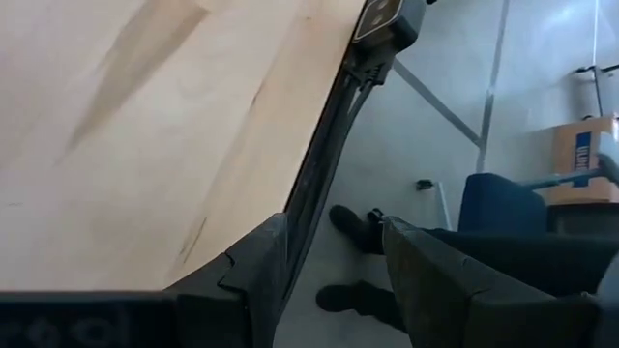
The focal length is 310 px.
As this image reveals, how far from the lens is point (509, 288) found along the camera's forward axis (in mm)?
61

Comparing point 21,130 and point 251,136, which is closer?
point 21,130

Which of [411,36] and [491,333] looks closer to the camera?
[491,333]

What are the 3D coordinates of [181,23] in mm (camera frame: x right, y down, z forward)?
(-80, -94, 191)

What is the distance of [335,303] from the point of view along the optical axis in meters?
1.23

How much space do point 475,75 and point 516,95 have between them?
553 millimetres

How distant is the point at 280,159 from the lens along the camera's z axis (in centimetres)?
21.6

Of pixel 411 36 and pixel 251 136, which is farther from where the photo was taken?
pixel 411 36

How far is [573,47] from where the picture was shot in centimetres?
307.7

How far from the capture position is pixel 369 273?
4.428 ft

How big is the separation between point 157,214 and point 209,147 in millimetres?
49

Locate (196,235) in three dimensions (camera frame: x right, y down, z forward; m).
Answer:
(-0.066, 0.034, 0.181)

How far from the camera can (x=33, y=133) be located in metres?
0.15

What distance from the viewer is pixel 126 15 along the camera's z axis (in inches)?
6.88

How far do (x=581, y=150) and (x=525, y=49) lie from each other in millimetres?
900

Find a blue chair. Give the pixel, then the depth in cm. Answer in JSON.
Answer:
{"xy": [498, 202], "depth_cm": 102.8}

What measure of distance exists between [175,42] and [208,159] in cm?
7.3

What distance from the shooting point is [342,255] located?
4.220 ft
